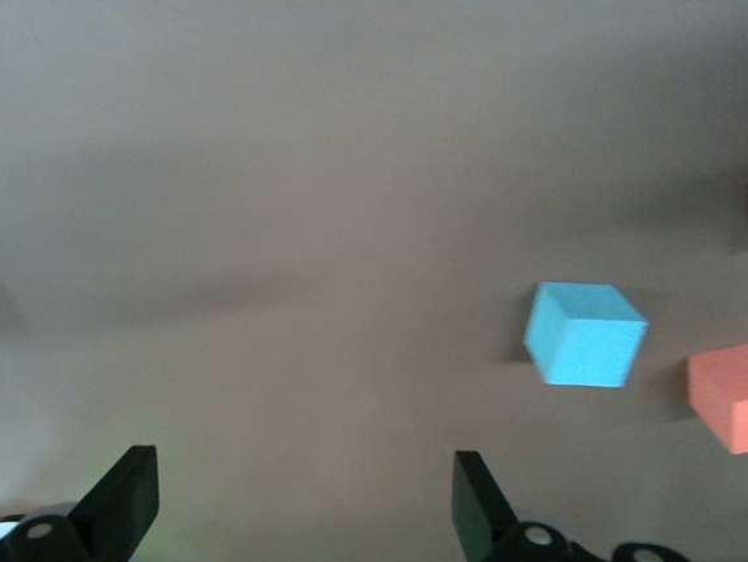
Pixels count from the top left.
Operator: Would choosing the blue block near column 583, row 336 be an error if the request was for whichever of the blue block near column 583, row 336 and the orange block near column 722, row 398 is further left in the image?
Robot: no
Operator: Counting sideways only, which of the orange block near column 722, row 398 or the blue block near column 583, row 336 sits farther from the right side of the frame?
Robot: the blue block
